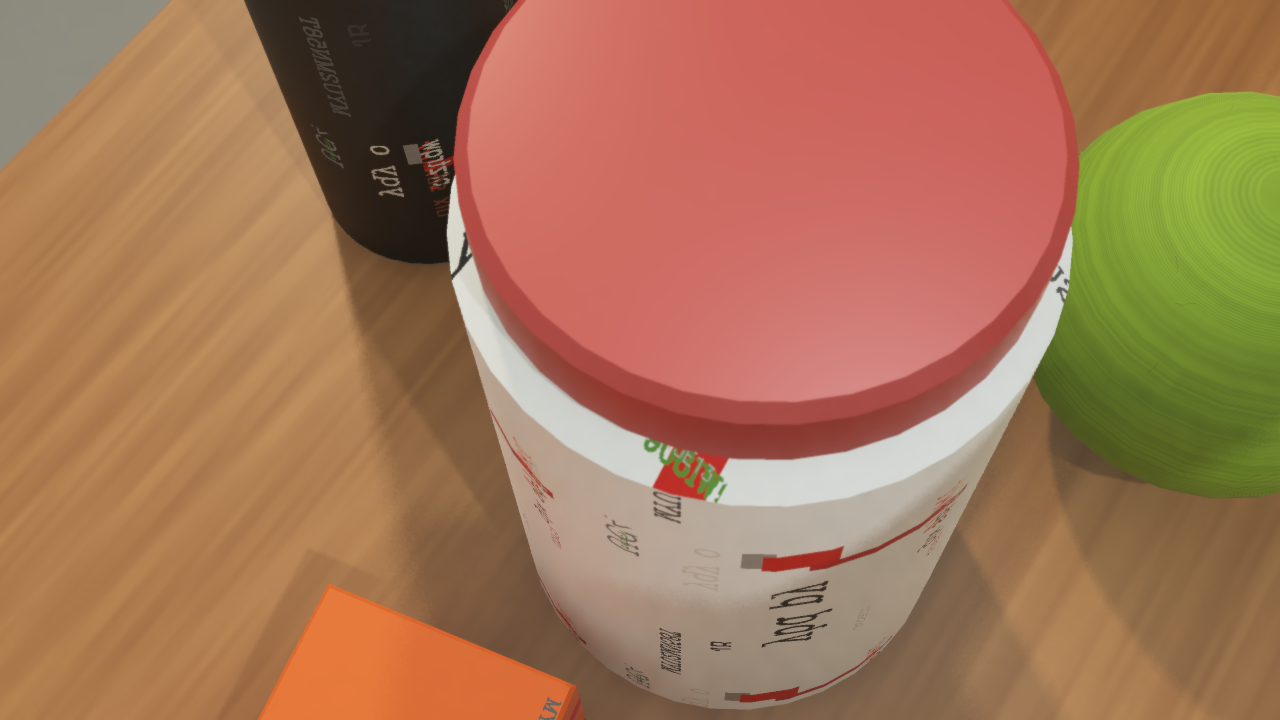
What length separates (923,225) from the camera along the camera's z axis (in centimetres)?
17.7

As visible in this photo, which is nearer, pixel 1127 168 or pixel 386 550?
pixel 1127 168

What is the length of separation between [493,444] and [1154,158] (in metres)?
0.148

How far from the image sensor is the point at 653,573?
0.714 feet

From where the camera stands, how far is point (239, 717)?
29.6 cm

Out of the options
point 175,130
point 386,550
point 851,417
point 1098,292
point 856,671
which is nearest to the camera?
point 851,417

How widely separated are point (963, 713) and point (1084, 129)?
147 millimetres

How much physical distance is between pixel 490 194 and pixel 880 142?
4.9 centimetres

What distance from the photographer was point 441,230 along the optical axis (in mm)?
323

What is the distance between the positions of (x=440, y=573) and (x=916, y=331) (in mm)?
164

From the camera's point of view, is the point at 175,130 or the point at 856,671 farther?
the point at 175,130

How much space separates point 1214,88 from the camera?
0.357 m

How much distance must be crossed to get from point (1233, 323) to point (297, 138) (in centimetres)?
21.9

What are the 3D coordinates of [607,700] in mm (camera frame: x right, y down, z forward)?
(-7, 69, 296)

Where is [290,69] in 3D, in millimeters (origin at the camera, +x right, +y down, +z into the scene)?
(-67, -56, 279)

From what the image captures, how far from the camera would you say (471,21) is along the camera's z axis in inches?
10.66

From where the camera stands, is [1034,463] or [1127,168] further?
[1034,463]

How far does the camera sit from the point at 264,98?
363mm

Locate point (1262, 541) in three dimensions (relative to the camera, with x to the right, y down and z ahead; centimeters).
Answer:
(13.1, 3.8, 30.7)

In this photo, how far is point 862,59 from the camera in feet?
0.617

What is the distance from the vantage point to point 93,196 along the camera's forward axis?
0.352 m

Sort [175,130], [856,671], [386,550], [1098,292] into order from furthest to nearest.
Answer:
[175,130] → [386,550] → [856,671] → [1098,292]

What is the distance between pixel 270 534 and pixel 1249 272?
20.2 cm
